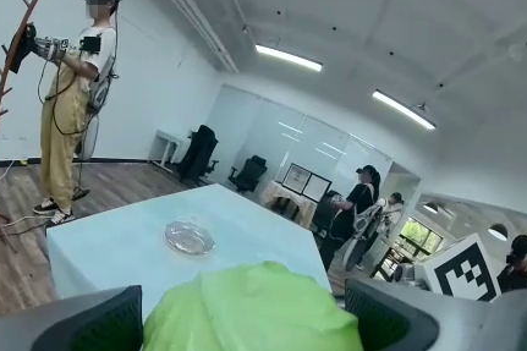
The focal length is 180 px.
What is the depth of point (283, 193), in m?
3.409
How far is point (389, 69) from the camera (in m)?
2.497
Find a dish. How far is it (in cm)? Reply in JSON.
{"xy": [191, 239], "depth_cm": 56.3}
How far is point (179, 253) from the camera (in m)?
0.495
